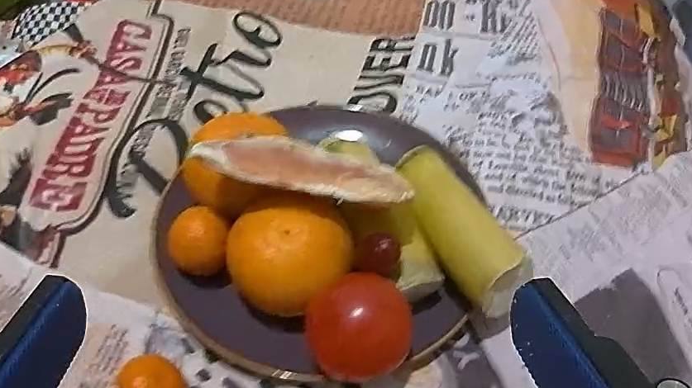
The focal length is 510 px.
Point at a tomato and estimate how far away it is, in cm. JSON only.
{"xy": [358, 320], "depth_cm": 20.2}
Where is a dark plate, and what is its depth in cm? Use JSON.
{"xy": [270, 347], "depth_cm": 23.9}
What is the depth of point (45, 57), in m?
0.43
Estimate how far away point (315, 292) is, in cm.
23.3
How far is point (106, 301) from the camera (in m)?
0.27
